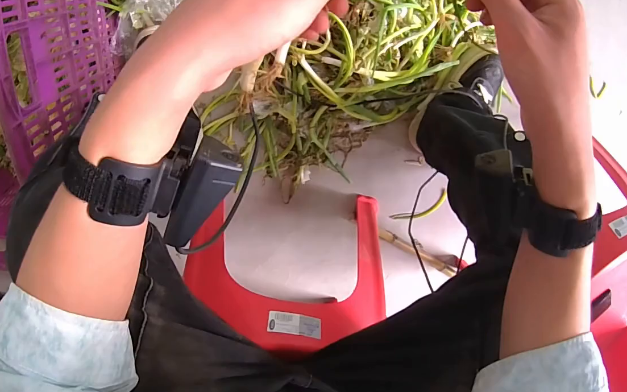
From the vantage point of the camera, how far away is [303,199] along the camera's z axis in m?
0.843

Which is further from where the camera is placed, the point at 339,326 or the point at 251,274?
the point at 251,274

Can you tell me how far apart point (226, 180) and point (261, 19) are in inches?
3.81

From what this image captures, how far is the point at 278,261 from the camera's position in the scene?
0.938 m

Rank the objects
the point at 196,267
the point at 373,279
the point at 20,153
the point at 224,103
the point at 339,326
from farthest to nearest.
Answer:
1. the point at 224,103
2. the point at 373,279
3. the point at 196,267
4. the point at 339,326
5. the point at 20,153

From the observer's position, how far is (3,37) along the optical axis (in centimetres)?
26.6

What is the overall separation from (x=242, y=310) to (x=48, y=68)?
47.1cm

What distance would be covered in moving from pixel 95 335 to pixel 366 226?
24.52 inches

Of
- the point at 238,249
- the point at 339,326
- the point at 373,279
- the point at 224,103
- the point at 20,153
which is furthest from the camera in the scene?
the point at 238,249

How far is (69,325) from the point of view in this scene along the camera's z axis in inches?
6.33

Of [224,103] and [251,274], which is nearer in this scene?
[224,103]

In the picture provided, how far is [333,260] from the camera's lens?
0.941 m

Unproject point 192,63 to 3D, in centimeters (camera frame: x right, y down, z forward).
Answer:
(-5.4, -6.3, 14.8)

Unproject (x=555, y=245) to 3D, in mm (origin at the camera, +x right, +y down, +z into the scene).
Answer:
(167, 25, 196)

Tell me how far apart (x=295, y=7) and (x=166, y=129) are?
9.0 cm

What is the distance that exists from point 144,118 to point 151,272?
187 mm

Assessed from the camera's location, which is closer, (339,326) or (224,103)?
(339,326)

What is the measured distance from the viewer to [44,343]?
149mm

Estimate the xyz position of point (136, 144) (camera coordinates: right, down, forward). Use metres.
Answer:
(-0.086, -0.028, 0.156)

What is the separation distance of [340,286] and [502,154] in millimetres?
805

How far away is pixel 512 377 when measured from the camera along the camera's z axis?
227mm

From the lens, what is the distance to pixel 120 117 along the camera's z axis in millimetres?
145

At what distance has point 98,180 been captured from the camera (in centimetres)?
15.0
